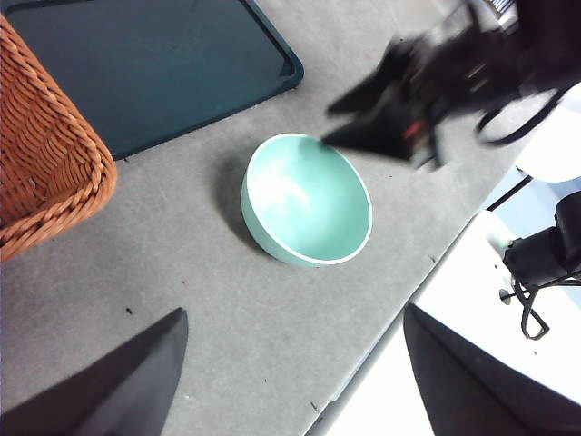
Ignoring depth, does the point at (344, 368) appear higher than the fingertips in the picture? No.
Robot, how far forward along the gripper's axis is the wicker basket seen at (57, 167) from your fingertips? About 16.1 cm.
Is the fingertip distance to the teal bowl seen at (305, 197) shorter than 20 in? Yes
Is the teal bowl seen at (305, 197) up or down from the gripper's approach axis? The gripper should go down.
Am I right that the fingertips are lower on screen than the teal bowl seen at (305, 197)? Yes.
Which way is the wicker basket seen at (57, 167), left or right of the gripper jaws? Left for the wicker basket seen at (57, 167).
